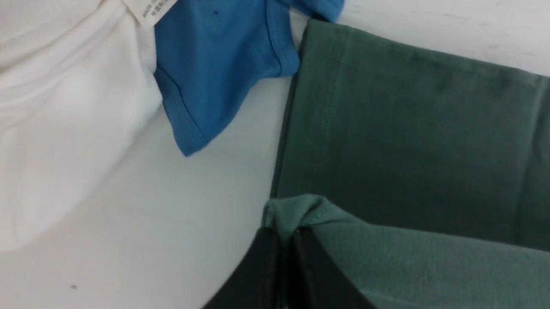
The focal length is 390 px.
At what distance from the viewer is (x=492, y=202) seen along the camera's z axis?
21.9cm

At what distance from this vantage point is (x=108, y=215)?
0.737 feet

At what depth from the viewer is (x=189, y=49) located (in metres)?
0.190

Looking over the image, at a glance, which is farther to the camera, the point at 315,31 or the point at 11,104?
the point at 315,31

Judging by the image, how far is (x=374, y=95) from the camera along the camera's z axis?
22.2 cm

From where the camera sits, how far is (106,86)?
18.2cm

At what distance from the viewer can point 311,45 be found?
0.724 ft

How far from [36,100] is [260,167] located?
11.4cm

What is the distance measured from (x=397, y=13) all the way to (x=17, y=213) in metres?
0.235

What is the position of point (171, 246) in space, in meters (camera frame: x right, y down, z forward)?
(-0.061, 0.051, 0.226)

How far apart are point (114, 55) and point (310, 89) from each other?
0.104 meters

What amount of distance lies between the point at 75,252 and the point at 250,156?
11.5 cm

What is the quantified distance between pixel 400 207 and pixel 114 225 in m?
0.164

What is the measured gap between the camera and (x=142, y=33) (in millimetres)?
174

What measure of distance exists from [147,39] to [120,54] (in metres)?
0.014

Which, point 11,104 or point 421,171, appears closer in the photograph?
point 11,104

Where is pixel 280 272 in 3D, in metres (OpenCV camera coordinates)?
(0.001, 0.030, 0.101)

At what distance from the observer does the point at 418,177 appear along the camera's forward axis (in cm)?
22.0

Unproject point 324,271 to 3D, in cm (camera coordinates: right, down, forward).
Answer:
(1.1, 2.6, 8.8)

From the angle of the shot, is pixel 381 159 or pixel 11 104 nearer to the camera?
pixel 11 104

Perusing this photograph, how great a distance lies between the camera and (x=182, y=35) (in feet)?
0.619
